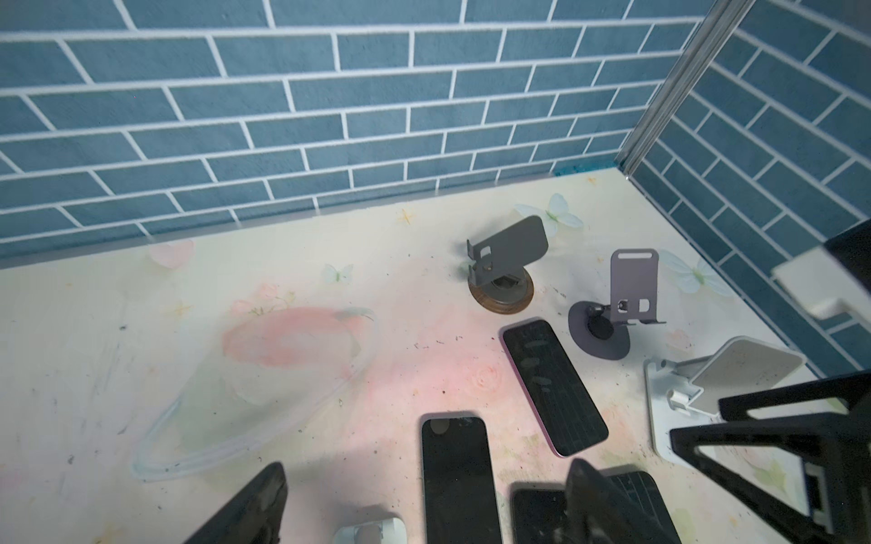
Prompt: Is the white plastic folding phone stand at (733, 371) positioned less than 0.2 meters from the arm's fingertips? Write 1 for yes and 0 for no.
Response: 0

